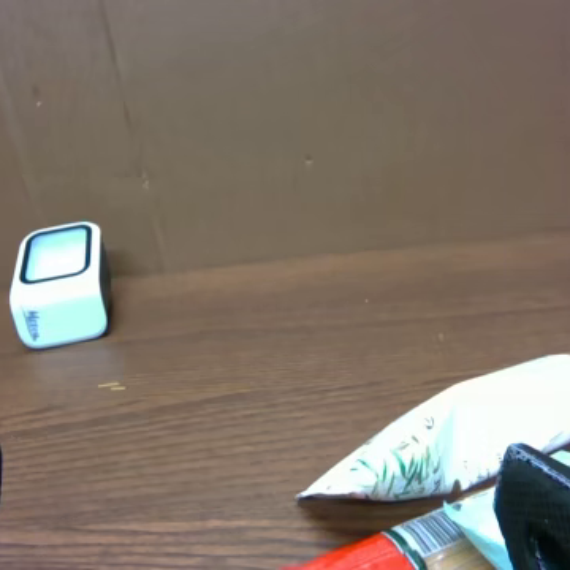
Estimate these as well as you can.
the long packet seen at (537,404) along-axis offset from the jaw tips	16.8 centimeters
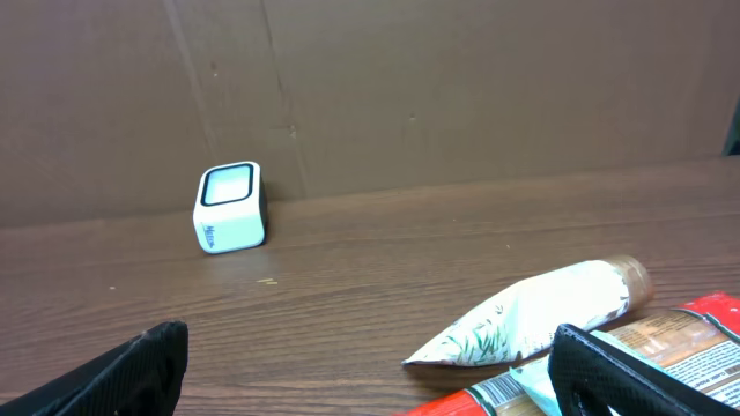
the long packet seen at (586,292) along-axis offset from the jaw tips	17.0 centimeters
